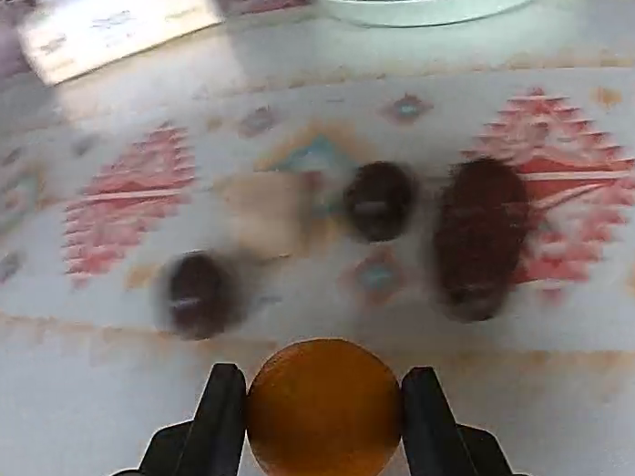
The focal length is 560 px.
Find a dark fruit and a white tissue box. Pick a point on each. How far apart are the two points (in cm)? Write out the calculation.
Dark fruit: pixel (379, 196), depth ~ 18.0 cm
White tissue box: pixel (80, 32), depth ~ 34.3 cm
Difference across the image ~ 22.3 cm
Depth difference = 34.3 - 18.0 = 16.3 cm
Total distance = sqrt(difference across the image**2 + depth difference**2) = sqrt(22.3**2 + 16.3**2) = 27.6 cm
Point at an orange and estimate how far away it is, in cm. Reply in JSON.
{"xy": [323, 406], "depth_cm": 11.2}
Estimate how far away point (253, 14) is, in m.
0.351
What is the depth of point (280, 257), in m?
0.202
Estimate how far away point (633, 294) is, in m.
0.151
